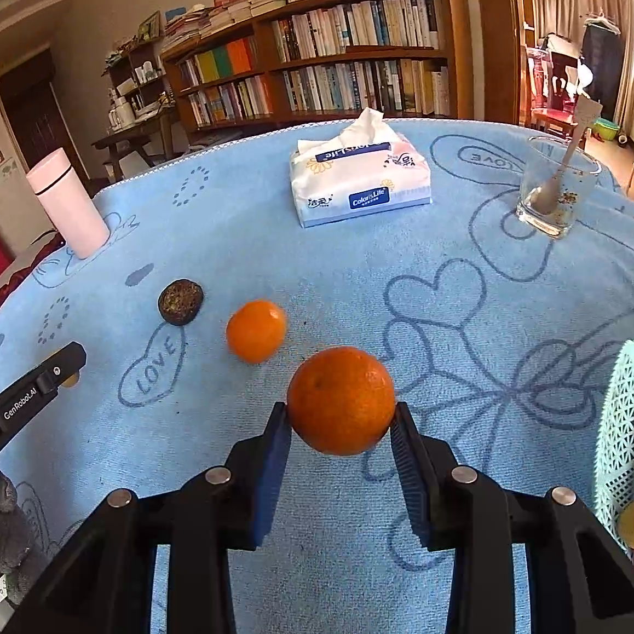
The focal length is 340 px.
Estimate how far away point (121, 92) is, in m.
1.76
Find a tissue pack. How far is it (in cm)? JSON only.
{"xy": [367, 170], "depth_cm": 27.3}
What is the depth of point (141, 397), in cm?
21.4
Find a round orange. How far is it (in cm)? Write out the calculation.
Position in the image: (258, 326)
Edge pixels: (235, 354), (278, 306)
Size in pixels = √((278 − 235)² + (354 − 306)²) = 64 px
Actual size ≈ 4.1 cm
Depth = focal length × actual size ÷ size in pixels = 340 × 4.1 ÷ 64 = 21.8 cm
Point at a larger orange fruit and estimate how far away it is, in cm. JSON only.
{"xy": [340, 393], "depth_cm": 10.4}
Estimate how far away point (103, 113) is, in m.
2.47
